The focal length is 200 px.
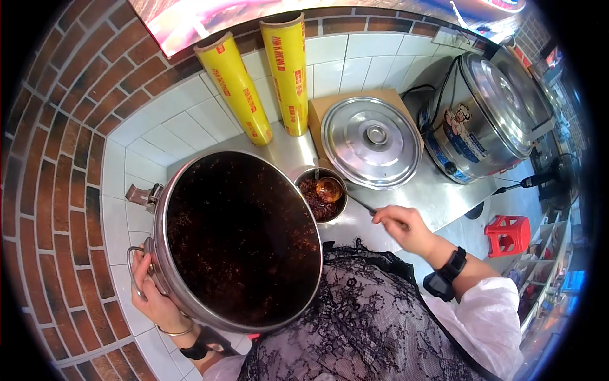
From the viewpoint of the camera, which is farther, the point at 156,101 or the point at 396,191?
the point at 396,191

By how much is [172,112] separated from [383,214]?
1.998 ft

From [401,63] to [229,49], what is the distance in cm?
59.3

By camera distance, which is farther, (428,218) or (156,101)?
(428,218)

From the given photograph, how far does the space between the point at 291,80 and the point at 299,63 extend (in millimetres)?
50

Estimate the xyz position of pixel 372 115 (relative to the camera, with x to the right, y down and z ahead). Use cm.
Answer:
(25.0, -26.2, 58.3)

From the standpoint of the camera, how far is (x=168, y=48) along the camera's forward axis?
8.68 inches

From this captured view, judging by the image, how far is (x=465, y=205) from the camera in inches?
23.54

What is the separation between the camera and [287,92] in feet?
1.467

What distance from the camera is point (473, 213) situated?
1.176 metres

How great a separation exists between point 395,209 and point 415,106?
670 mm

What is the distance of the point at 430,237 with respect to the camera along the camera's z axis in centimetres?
28.1

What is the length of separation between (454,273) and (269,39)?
0.544 metres

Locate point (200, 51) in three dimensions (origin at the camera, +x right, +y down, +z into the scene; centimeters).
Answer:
(-17.6, -25.9, 25.3)

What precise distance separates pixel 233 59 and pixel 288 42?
114mm

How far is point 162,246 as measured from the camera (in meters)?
0.168

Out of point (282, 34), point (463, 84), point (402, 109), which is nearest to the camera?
point (282, 34)

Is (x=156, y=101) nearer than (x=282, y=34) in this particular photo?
No

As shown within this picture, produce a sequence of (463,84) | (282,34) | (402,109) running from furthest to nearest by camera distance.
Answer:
(402,109) → (463,84) → (282,34)

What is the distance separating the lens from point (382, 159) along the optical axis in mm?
541

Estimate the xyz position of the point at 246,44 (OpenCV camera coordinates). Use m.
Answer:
(-0.116, -0.341, 0.337)

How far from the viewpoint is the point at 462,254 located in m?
0.245

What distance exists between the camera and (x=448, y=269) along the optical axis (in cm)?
24.6
